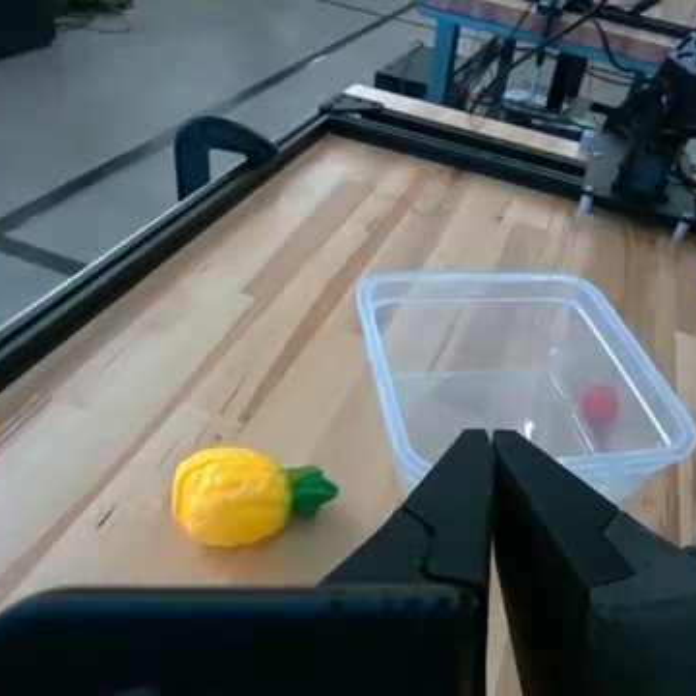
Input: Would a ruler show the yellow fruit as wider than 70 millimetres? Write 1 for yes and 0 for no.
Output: 0
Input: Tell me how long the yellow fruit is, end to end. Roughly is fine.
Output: 77 millimetres
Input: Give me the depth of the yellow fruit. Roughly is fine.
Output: 296 millimetres
